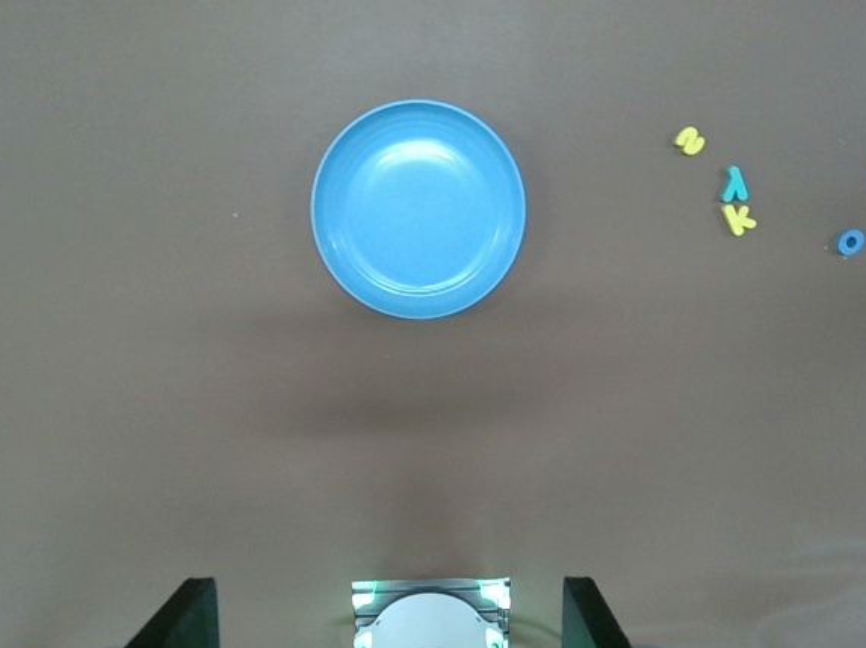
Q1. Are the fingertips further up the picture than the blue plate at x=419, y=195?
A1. no

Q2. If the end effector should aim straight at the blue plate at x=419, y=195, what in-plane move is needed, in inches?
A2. right by 0 and up by 7

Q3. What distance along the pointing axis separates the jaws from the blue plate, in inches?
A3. 16

